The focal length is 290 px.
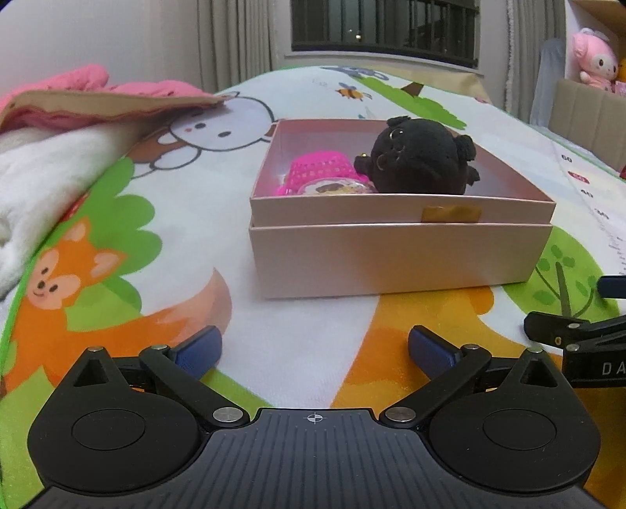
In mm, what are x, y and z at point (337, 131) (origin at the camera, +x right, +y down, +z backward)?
(23, -126, -273)

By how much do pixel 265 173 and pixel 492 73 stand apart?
2353 millimetres

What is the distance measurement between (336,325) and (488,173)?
18.7 centimetres

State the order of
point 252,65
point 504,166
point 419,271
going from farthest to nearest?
point 252,65, point 504,166, point 419,271

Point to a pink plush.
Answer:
(593, 57)

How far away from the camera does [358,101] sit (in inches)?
19.79

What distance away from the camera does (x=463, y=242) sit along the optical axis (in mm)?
154

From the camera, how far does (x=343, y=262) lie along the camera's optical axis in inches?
6.30

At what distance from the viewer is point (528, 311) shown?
0.158 metres

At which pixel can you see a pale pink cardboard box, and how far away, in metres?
(399, 250), 0.156 metres

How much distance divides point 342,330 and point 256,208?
3.13 inches

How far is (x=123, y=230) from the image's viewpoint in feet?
0.747

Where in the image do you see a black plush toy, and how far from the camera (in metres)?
[420, 159], 0.160 metres

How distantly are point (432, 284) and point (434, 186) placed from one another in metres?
0.060

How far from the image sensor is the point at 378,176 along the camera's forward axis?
0.179m

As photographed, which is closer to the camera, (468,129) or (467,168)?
(467,168)

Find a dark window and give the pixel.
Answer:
[385, 27]

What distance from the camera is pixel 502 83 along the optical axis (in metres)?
1.580

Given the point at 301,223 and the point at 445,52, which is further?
the point at 445,52

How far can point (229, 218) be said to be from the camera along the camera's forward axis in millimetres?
249

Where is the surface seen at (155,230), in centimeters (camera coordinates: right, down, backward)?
(-14.1, -2.5, -23.3)
